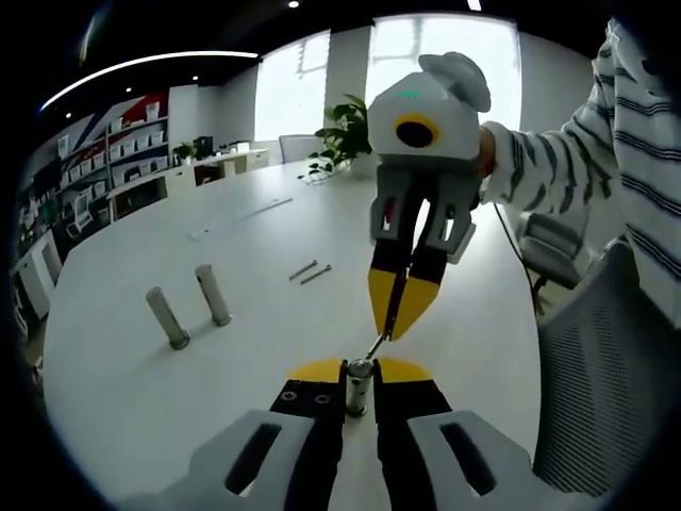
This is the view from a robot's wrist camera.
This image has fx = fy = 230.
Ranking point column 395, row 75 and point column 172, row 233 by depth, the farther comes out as point column 395, row 75.
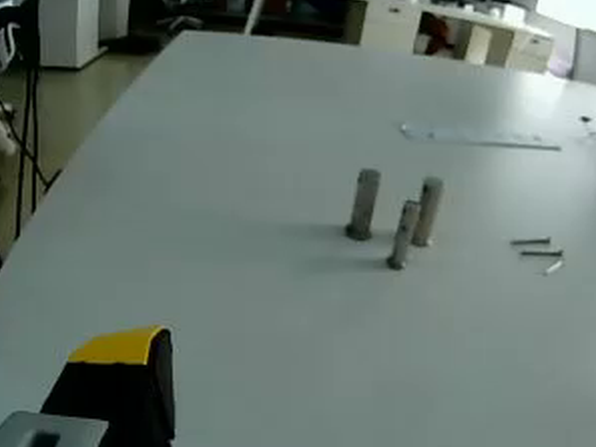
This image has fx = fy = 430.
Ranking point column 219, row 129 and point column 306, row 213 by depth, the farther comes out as point column 219, row 129.
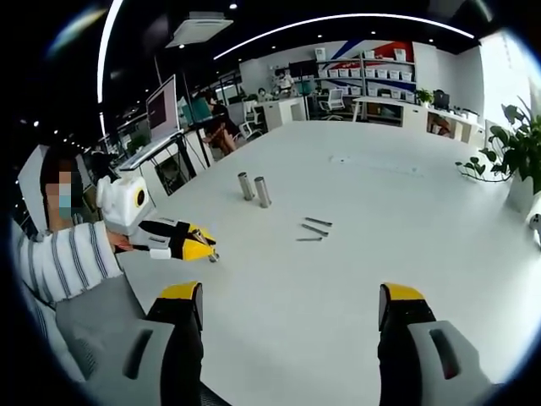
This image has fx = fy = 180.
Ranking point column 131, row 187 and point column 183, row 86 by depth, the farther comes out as point column 183, row 86.
